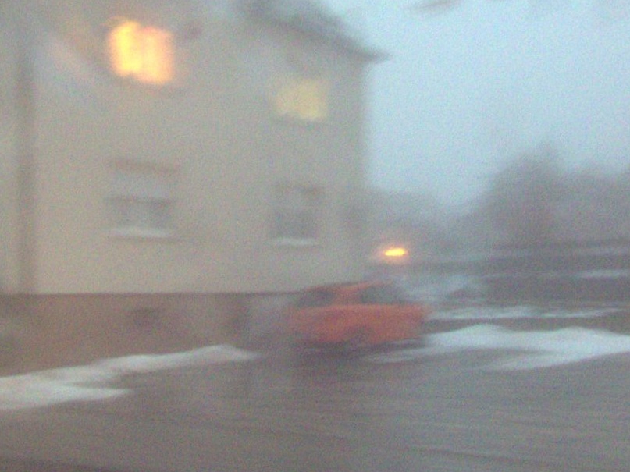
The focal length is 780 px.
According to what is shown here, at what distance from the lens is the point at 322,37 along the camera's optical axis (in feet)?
4.03

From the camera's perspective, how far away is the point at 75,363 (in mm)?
13322

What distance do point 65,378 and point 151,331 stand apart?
3.47 metres

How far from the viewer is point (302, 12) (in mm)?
1138

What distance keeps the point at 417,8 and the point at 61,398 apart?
10.1 meters

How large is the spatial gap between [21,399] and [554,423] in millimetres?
6966

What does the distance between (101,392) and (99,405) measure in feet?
2.93

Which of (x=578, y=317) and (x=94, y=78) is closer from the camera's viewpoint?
(x=94, y=78)

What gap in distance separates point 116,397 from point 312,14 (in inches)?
401

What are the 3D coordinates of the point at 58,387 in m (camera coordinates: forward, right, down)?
(11.26, -3.85, 2.20)

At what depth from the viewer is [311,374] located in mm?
14303

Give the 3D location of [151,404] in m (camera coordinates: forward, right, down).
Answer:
(10.13, -2.20, 2.19)

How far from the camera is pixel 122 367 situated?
12.7 metres

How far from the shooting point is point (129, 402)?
33.1 ft

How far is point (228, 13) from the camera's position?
4.49 feet

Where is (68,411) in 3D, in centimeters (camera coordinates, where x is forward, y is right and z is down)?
(972, -320, 220)

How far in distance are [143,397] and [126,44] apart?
9630 mm

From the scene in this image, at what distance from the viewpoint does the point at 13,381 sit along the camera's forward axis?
11959mm

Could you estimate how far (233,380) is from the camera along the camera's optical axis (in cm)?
1199
